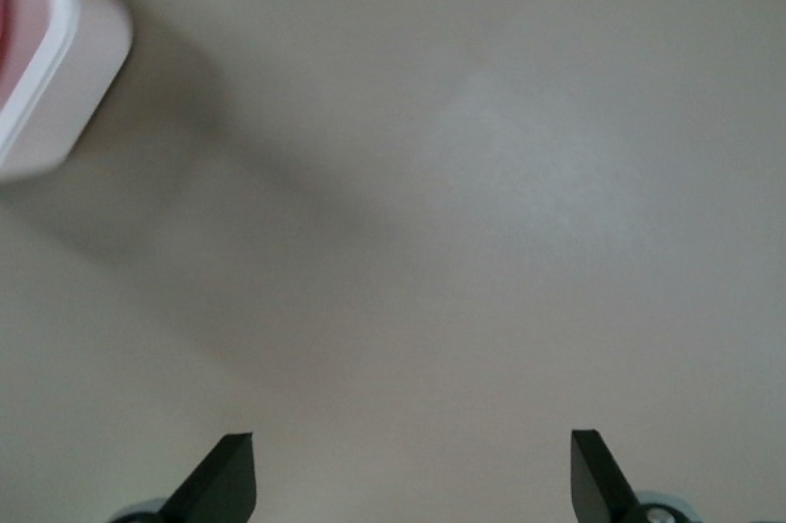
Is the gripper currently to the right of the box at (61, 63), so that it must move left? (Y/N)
Y.
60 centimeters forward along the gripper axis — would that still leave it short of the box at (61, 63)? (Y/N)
N.
